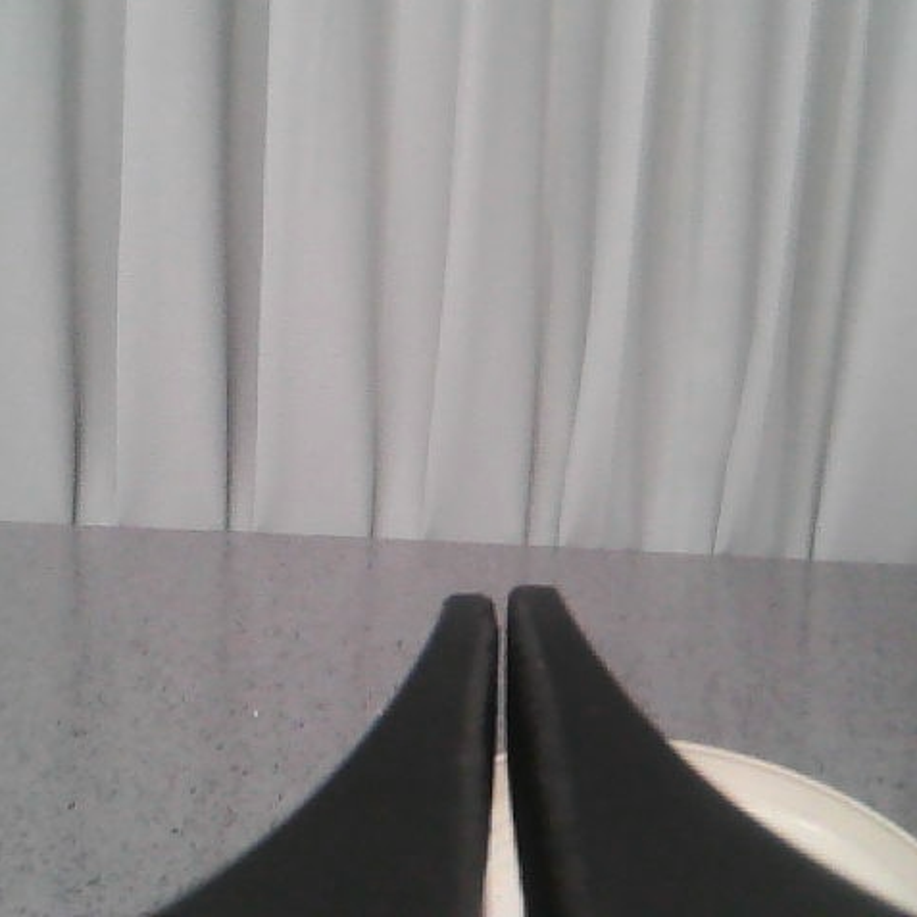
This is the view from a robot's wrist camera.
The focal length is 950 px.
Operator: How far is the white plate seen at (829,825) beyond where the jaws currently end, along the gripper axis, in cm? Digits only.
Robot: 18.2
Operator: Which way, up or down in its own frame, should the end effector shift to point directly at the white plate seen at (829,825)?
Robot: down
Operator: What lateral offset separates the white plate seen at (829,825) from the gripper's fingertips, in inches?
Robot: right 5.1
